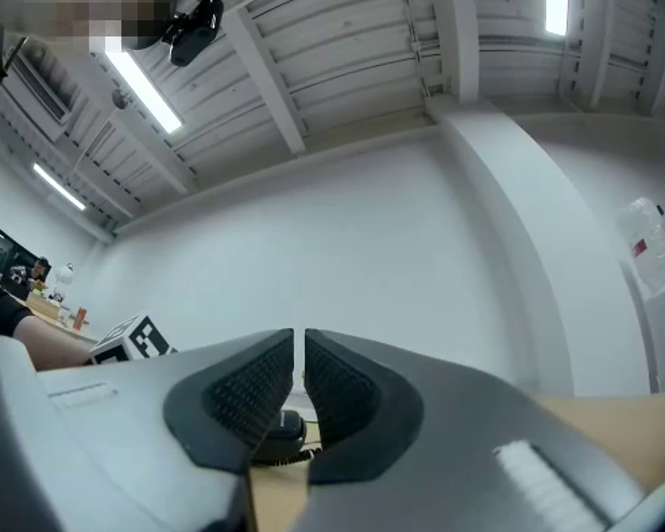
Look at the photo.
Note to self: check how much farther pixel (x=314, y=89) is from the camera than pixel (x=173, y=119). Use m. Roughly 0.35 metres.
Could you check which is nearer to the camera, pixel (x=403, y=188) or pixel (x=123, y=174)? Pixel (x=403, y=188).
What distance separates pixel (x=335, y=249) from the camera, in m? Roughly 1.28 metres.
